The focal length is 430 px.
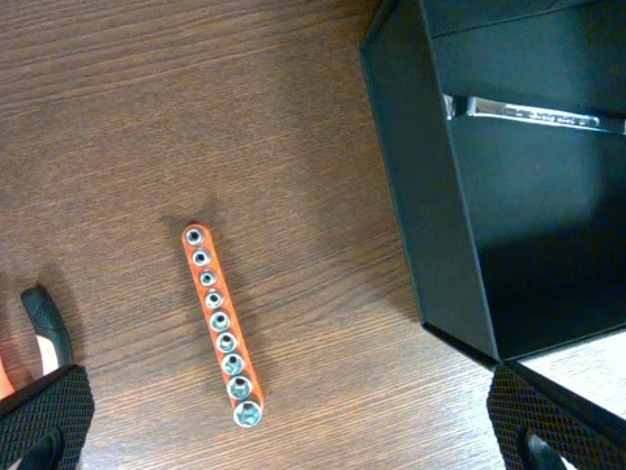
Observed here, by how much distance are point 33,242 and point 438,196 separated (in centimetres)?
23.1

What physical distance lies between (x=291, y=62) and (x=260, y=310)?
15.4 centimetres

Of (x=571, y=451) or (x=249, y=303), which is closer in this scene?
(x=571, y=451)

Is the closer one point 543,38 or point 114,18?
point 114,18

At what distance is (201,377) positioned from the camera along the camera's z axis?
0.257 m

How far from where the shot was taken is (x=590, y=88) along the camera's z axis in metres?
0.284

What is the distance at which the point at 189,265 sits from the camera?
255 mm

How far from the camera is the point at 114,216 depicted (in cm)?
24.8

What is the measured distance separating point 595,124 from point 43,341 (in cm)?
36.4

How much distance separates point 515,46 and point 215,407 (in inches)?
11.70

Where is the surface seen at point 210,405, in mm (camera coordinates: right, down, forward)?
(-64, 105, 258)

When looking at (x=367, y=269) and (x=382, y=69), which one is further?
(x=367, y=269)

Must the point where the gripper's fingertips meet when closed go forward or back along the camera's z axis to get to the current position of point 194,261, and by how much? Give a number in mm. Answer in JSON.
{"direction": "forward", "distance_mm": 144}

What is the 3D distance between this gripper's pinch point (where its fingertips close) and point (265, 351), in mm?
173

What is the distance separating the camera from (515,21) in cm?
27.5

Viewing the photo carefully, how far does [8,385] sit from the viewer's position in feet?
0.774

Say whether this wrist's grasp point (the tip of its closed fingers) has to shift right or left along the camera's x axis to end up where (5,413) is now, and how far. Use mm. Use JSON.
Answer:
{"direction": "left", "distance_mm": 45}

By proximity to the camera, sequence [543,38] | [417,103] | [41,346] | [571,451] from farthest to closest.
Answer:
[543,38] → [41,346] → [417,103] → [571,451]

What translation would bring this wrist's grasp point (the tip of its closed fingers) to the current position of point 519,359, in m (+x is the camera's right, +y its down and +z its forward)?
(0.099, 0.022, 0.099)

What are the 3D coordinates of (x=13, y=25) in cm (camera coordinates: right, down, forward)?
(-17.6, -12.3, 23.8)

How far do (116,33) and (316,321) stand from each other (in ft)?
0.696

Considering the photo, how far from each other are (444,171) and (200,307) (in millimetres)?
160

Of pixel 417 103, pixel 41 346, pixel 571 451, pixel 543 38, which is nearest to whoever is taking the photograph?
pixel 571 451

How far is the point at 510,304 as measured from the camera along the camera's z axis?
0.894 ft

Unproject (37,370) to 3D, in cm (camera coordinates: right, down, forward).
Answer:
(-16.6, 8.1, 24.4)

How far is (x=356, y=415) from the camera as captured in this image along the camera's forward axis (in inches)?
10.66

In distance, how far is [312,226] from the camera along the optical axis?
0.264 metres
